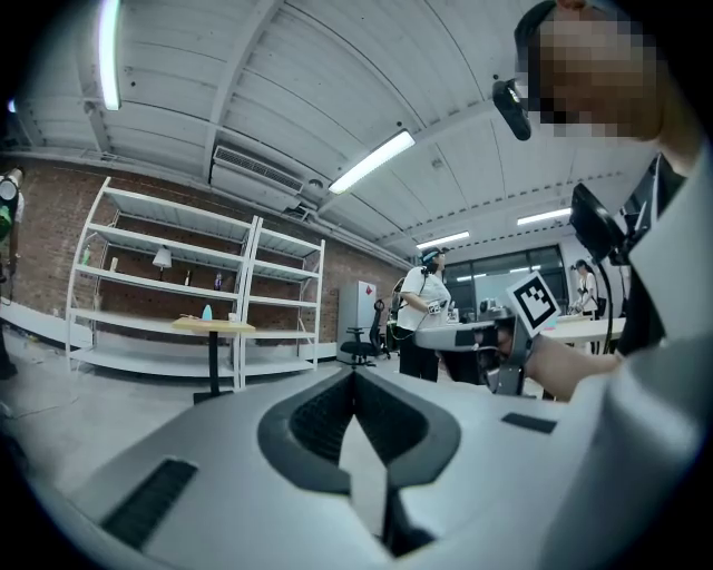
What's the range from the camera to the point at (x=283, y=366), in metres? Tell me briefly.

1.95 m or so.

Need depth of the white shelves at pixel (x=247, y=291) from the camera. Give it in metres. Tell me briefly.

The depth is 1.66 m.

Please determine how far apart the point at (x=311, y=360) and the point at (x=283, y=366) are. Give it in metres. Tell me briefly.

Straight line: 0.79 m.

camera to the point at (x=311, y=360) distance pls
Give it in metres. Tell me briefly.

2.68 m or so.

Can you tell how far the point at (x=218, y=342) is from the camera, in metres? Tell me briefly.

Close to 1.82 m.

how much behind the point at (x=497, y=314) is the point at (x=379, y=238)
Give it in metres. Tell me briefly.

The point at (x=379, y=238) is farther by 4.09 m.

